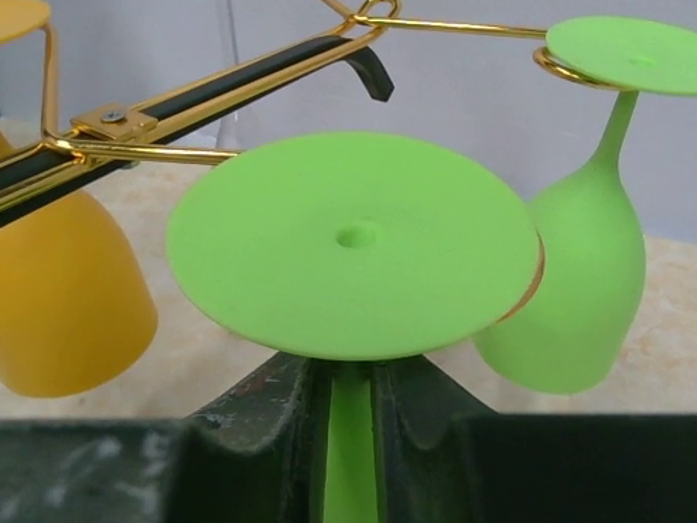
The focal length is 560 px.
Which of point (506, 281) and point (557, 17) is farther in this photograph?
point (557, 17)

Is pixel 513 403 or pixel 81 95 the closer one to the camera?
pixel 513 403

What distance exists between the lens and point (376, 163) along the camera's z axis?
0.134m

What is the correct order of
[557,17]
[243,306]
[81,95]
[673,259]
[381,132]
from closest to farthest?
[243,306] → [557,17] → [673,259] → [381,132] → [81,95]

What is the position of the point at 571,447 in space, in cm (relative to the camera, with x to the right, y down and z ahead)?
(1.4, 1.1, 3.3)

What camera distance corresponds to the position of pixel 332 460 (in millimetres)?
118

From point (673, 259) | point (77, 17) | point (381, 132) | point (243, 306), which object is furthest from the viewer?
point (77, 17)

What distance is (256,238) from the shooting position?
0.112 metres

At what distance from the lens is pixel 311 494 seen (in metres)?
0.093

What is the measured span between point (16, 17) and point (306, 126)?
484mm

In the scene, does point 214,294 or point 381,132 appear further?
point 381,132

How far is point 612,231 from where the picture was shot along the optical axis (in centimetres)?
24.4

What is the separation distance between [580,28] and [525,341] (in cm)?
14.5

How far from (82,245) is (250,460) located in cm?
23.9

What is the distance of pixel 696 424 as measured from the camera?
0.114ft

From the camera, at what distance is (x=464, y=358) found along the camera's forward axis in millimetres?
448

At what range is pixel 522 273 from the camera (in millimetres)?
104

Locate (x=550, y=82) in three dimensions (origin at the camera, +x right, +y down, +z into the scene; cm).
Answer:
(20.1, -17.8, 53.6)

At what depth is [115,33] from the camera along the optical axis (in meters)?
0.702

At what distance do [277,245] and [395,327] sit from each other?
30 mm

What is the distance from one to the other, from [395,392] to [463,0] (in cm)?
52.0

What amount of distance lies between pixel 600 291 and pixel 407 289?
0.179 m

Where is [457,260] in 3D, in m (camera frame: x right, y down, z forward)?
(0.021, 0.000, 0.108)
